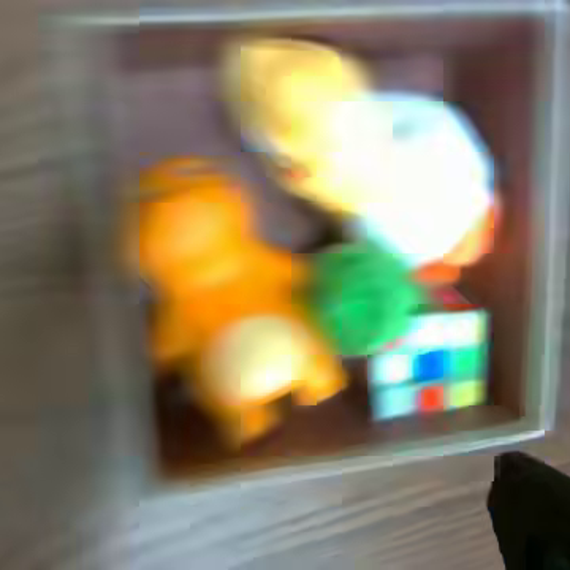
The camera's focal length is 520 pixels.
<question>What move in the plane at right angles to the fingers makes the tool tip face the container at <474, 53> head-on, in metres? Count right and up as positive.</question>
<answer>+0.116, +0.065</answer>
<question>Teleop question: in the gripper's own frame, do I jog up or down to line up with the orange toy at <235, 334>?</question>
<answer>down</answer>
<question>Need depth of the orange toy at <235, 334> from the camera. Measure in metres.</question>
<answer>0.244</answer>
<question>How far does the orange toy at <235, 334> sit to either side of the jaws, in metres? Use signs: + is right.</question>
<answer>-0.003</answer>
